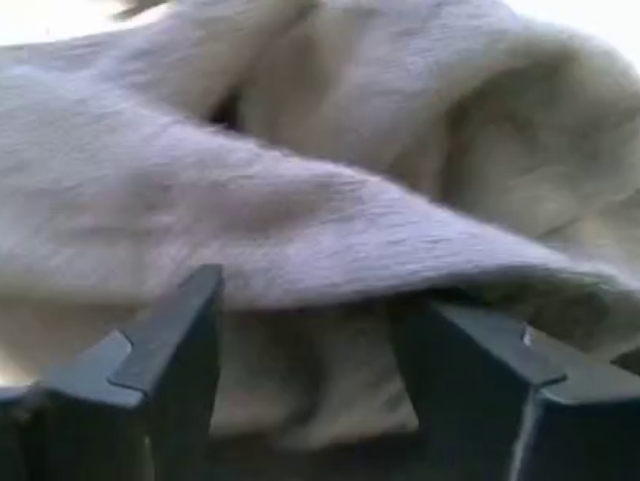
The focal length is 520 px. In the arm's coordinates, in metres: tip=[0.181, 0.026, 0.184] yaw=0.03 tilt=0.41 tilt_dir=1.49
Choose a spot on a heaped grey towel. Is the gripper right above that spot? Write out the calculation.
Heaped grey towel: at (452, 132)
Where the gripper would land: (312, 281)
Error right in the image ≈ 0.048 m
Error up in the image ≈ 0.039 m
Image right, in the arm's axes = (cos(yaw), sin(yaw)) = (cos(0.03), sin(0.03)) = (1.000, 0.030)
Image up, in the arm's axes = (-sin(yaw), cos(yaw)) = (-0.030, 1.000)
Move = error right × image right + error up × image up = 0.048 × (1.000, 0.030) + 0.039 × (-0.030, 1.000) = (0.047, 0.040) m
Target = tip + move = (0.181, 0.026) + (0.047, 0.040) = (0.228, 0.066) m
Length of the move = √(0.047² + 0.040²) = 0.062 m
Lined up (within 0.02 m)? 0.062 ≥ 0.02, so no
